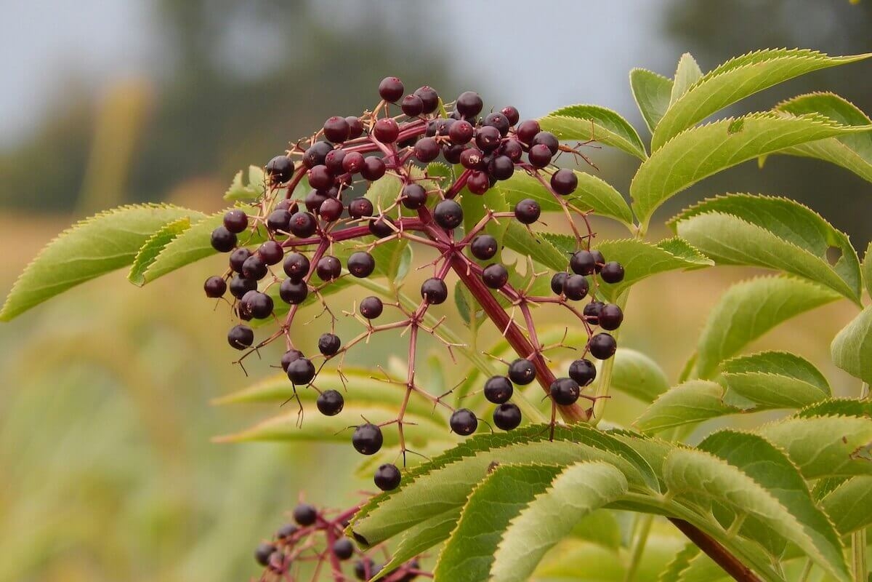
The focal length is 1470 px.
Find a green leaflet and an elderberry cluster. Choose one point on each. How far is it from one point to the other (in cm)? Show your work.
Green leaflet: at (771, 239), depth ≈ 47.4 cm
Elderberry cluster: at (418, 223), depth ≈ 43.5 cm
Gap across the image ≈ 11.4 cm
Depth gap = 47.4 − 43.5 = 3.9 cm
Straight-line distance = √(gap across the image² + depth gap²) = √(11.4² + 3.9²) = 12.0 cm
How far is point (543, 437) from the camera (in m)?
0.42
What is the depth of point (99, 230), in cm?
48.6
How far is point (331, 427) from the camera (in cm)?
59.9
